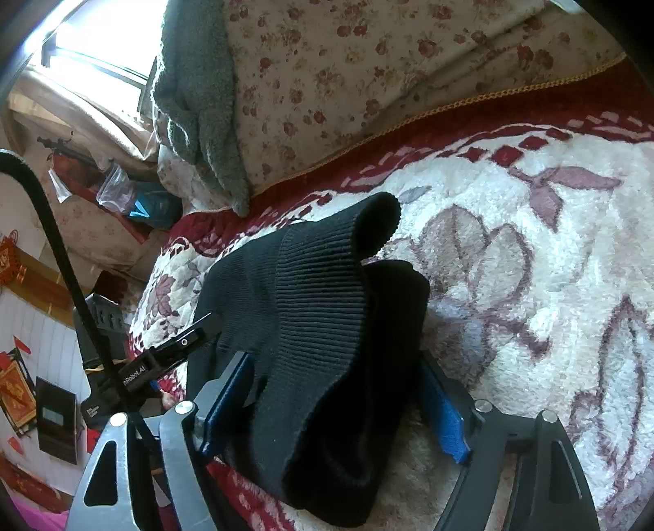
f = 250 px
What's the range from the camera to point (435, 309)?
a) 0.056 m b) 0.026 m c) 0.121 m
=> c
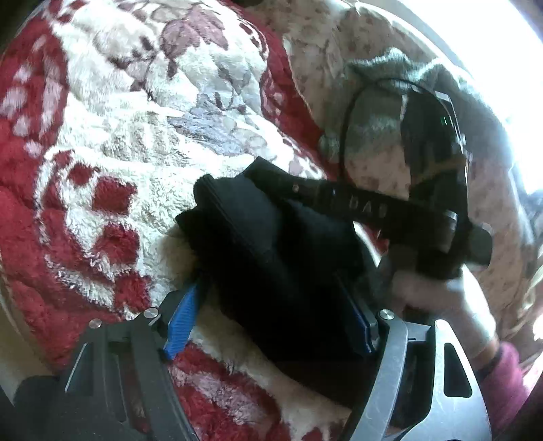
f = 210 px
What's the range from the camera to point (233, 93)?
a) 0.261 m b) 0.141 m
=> a
